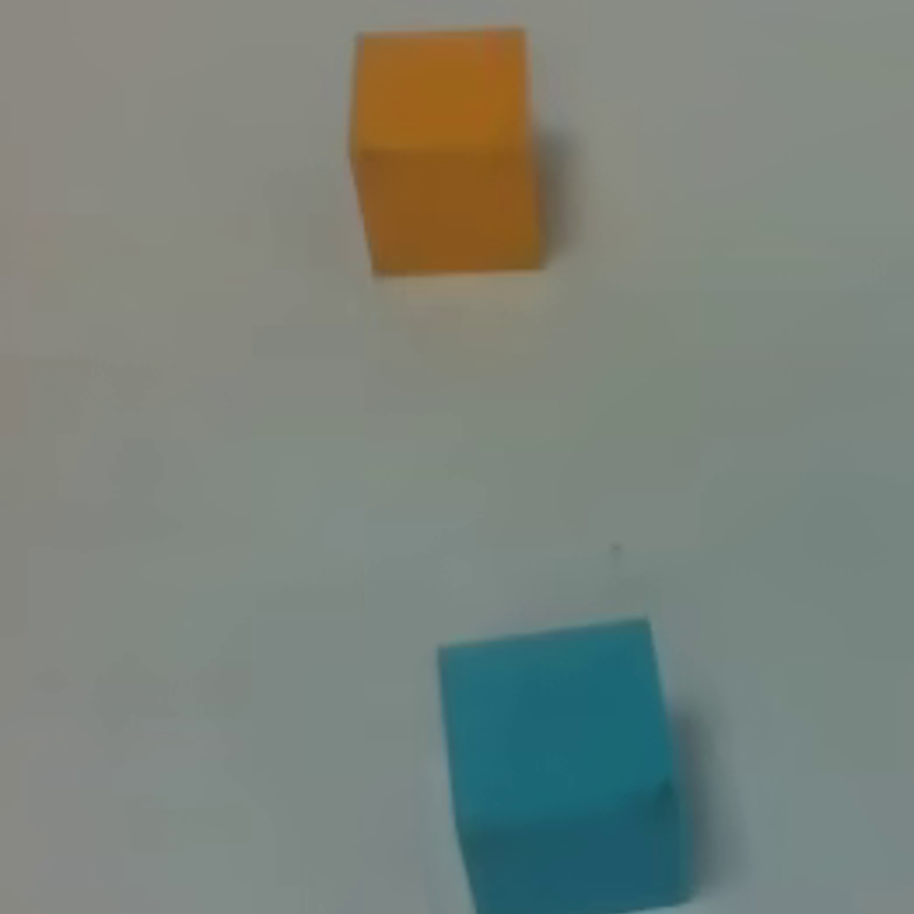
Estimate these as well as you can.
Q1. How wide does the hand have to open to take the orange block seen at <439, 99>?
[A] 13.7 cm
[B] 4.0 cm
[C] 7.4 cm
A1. B

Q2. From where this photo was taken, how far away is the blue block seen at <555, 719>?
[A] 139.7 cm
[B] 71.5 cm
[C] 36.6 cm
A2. C

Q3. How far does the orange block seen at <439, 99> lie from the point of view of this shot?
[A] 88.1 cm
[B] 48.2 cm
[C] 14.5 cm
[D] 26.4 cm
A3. B

